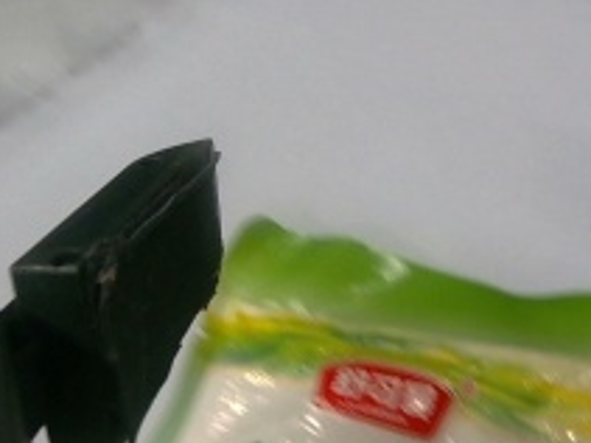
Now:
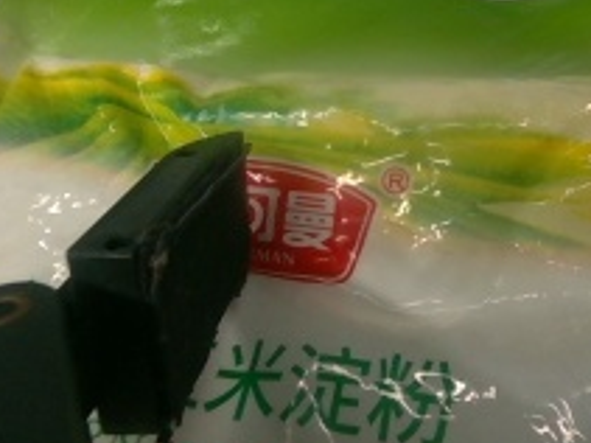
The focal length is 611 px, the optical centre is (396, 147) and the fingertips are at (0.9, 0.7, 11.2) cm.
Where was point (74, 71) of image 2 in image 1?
[268, 317]
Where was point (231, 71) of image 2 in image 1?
[364, 321]
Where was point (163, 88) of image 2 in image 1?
[317, 328]
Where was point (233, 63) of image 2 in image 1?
[365, 315]
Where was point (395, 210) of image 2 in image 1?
[465, 404]
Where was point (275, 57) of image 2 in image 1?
[388, 315]
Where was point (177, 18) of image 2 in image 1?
[327, 282]
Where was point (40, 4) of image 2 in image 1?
[239, 269]
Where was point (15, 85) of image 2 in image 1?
[232, 324]
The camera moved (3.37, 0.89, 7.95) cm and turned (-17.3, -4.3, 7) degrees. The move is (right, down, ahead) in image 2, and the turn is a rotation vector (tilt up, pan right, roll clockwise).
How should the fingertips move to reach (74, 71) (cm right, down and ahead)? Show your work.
Same point in image 1: (268, 317)
Lens distortion: small
Corrected for the turn = (268, 317) rotated by (17.3, 4.3, -7) degrees = (329, 139)
Shift in x = 329 - 74 = 255 px
Pixels from centre = 329 - 396 = -67 px
Depth = (focal length * move right - pixels from centre * move ahead) / shift = (611 * 3.37 - (-67) * 7.95) / 255 = (2059.07 - (-532.65)) / 255 = 2591.72 / 255 = 10.2 cm
Right of the camera = (x - centre x) * depth / focal length = (74 - 396) * 10.2 / 611 = -5.4 cm
Down from the camera = (y - centre y) * depth / focal length = (71 - 147) * 10.2 / 611 = -1.3 cm
From the fingertips = (right, down, depth) - fingertips = (-5.4, -1.3, 10.2) - (0.9, 0.7, 11.2) = (-6.3, -2.0, -1.0) cm
Between the fingers? no
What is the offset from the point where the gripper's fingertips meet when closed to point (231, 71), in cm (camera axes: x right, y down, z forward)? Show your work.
Same point in image 1: (364, 321)
Lens distortion: small
Corrected for the turn = (364, 321) rotated by (17.3, 4.3, -7) degrees = (420, 132)
Shift in x = 420 - 231 = 189 px
Pixels from centre = 420 - 396 = 24 px
Depth = (focal length * move right - pixels from centre * move ahead) / shift = (611 * 3.37 - 24 * 7.95) / 189 = (2059.07 - 190.8) / 189 = 1868.27 / 189 = 9.9 cm
Right of the camera = (x - centre x) * depth / focal length = (231 - 396) * 9.9 / 611 = -2.7 cm
Down from the camera = (y - centre y) * depth / focal length = (71 - 147) * 9.9 / 611 = -1.2 cm
From the fingertips = (right, down, depth) - fingertips = (-2.7, -1.2, 9.9) - (0.9, 0.7, 11.2) = (-3.6, -1.9, -1.3) cm
Between the fingers? no
